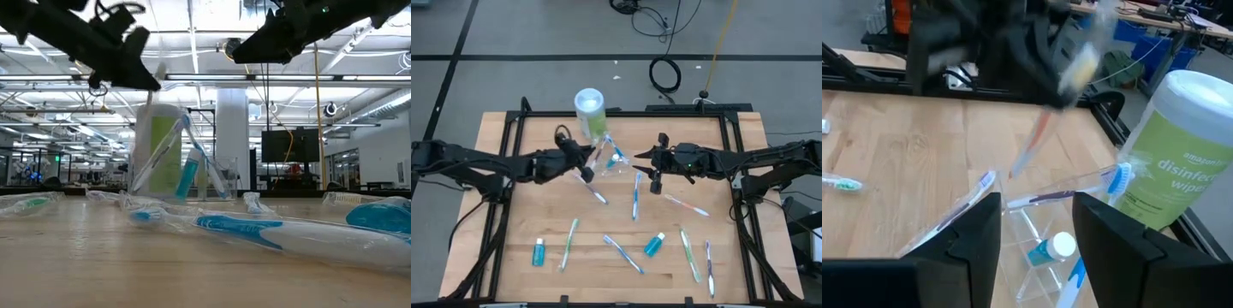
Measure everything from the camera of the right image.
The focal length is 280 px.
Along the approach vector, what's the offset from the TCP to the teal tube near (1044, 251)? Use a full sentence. Counting only the direction the gripper points, the teal tube near (1044, 251) is ahead of the jaw tips by 14.7 centimetres.
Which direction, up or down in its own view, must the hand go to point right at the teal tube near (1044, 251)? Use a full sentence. Going by the hand-eye camera, the hand must shift toward the teal tube near (1044, 251) down.
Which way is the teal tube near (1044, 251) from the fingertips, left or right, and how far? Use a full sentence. The TCP must translate sideways to align with the teal tube near (1044, 251), by 2.7 centimetres to the right.
